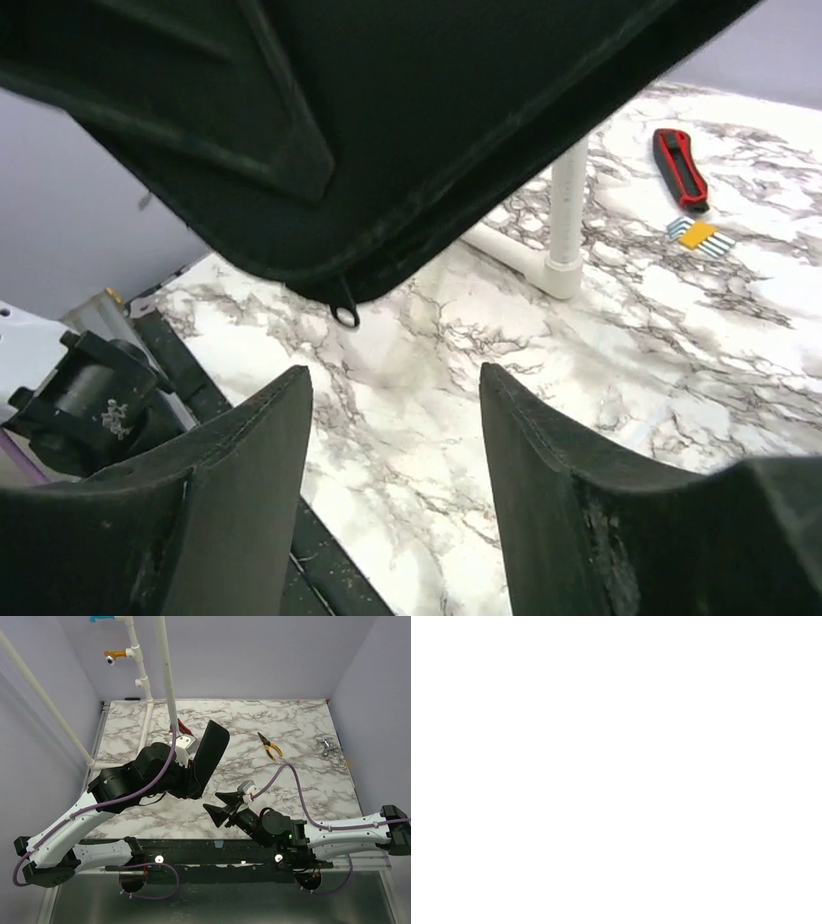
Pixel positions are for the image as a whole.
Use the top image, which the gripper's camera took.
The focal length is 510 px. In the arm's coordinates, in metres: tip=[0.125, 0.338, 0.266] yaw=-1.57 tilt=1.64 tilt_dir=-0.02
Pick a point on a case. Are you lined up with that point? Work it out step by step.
Case: at (385, 115)
Spot straight below the gripper: (483, 603)
Error right in the image ≈ 0.012 m, after correcting for the viewing angle (in raw pixels, the point is left of the landing spot)
Error up in the image ≈ 0.031 m
Image right, in the arm's axes = (cos(yaw), sin(yaw)) = (cos(-1.57), sin(-1.57)) = (0.001, -1.000)
Image up, in the arm's axes = (-sin(yaw), cos(yaw)) = (1.000, 0.001)
Move = error right × image right + error up × image up = 0.012 × (0.001, -1.000) + 0.031 × (1.000, 0.001) = (0.031, -0.012) m
Goal = tip + move = (0.125, 0.338) + (0.031, -0.012) = (0.156, 0.326) m
Length of the move = √(0.031² + (-0.012)²) = 0.033 m
Lined up (within 0.02 m)? 0.033 ≥ 0.02, so no
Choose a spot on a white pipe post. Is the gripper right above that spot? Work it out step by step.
White pipe post: at (566, 218)
Spot straight below the gripper: (483, 603)
Error right in the image ≈ 0.104 m
Error up in the image ≈ 0.243 m
Image right, in the arm's axes = (cos(yaw), sin(yaw)) = (cos(-1.57), sin(-1.57)) = (0.001, -1.000)
Image up, in the arm's axes = (-sin(yaw), cos(yaw)) = (1.000, 0.001)
Move = error right × image right + error up × image up = 0.104 × (0.001, -1.000) + 0.243 × (1.000, 0.001) = (0.243, -0.104) m
Goal = tip + move = (0.125, 0.338) + (0.243, -0.104) = (0.368, 0.234) m
Length of the move = √(0.243² + (-0.104)²) = 0.264 m
Lined up (within 0.02 m)? 0.264 ≥ 0.02, so no
